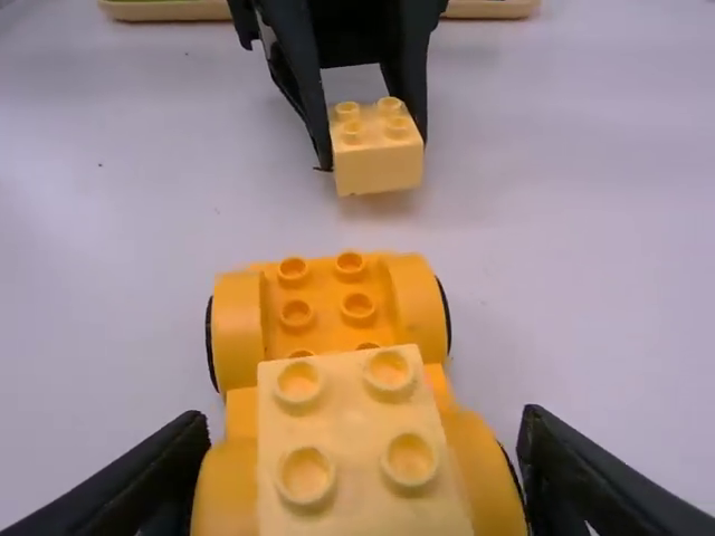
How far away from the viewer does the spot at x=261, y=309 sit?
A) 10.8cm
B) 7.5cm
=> A
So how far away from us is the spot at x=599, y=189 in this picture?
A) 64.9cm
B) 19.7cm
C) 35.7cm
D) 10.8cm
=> B
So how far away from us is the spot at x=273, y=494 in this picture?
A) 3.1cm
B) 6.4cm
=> B
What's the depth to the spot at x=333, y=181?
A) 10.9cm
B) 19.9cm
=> B
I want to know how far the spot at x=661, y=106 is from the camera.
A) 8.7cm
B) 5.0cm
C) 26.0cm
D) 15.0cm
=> C
